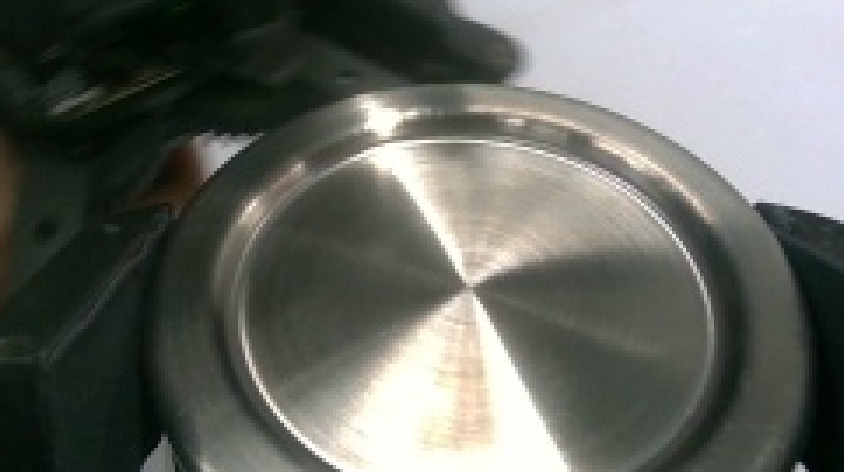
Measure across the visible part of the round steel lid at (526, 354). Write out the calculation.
Real span ≈ 6.3 cm
Edges: (155, 354), (803, 354)
Span in pixels = 803 - 155 = 648 px
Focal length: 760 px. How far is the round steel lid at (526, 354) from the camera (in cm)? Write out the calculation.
Depth = focal length × real span / span in pixels = 760 × 6.3 / 648 = 7.4 cm
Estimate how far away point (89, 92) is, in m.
0.111
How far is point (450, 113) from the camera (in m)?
0.095
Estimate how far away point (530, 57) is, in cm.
36.5
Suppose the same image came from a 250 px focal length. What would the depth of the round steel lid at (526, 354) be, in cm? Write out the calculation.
Depth = focal length × real span / span in pixels = 250 × 6.3 / 648 = 2.4 cm
